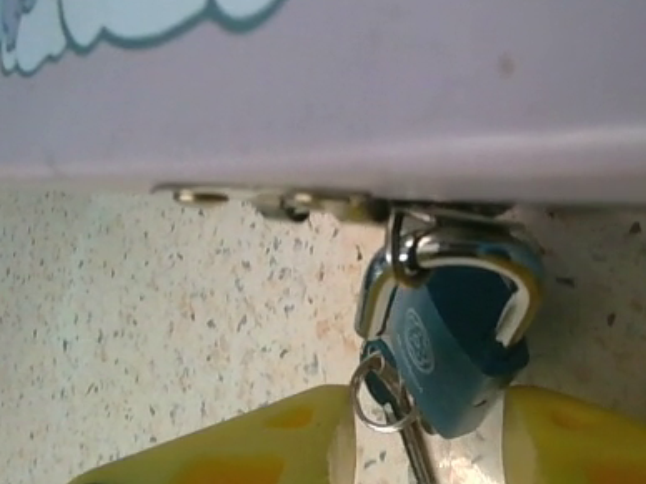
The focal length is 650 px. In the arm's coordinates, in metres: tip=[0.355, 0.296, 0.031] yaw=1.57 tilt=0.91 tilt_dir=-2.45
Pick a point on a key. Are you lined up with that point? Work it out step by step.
Key: pixel (410, 444)
Where the gripper would land if lowered vertically: (428, 416)
Gap right in the image ≈ -0.020 m
Gap up in the image ≈ -0.010 m
Image right, in the arm's axes = (cos(yaw), sin(yaw)) = (cos(1.57), sin(1.57)) = (0.001, 1.000)
Image up, in the arm's axes = (-sin(yaw), cos(yaw)) = (-1.000, 0.001)
Move = gap right · image right + gap up · image up = -0.020 · (0.001, 1.000) + (-0.010) · (-1.000, 0.001) = (0.010, -0.020) m
Target = tip + move = (0.355, 0.296) + (0.010, -0.020) = (0.365, 0.276) m
Length of the move = √(0.010² + (-0.020)²) = 0.022 m
Lined up (within 0.02 m)? 0.022 ≥ 0.02, so no
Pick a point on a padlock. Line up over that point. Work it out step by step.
Padlock: pixel (450, 325)
Where the gripper would land if lowered vertically: (428, 416)
Gap right in the image ≈ 0.012 m
Gap up in the image ≈ 0.013 m
Image right, in the arm's axes = (cos(yaw), sin(yaw)) = (cos(1.57), sin(1.57)) = (0.001, 1.000)
Image up, in the arm's axes = (-sin(yaw), cos(yaw)) = (-1.000, 0.001)
Move = gap right · image right + gap up · image up = 0.012 · (0.001, 1.000) + 0.013 · (-1.000, 0.001) = (-0.013, 0.012) m
Target = tip + move = (0.355, 0.296) + (-0.013, 0.012) = (0.342, 0.308) m
Length of the move = √((-0.013)² + 0.012²) = 0.018 m
Lined up to begin with (within 0.02 m)? 0.018 < 0.02, so yes
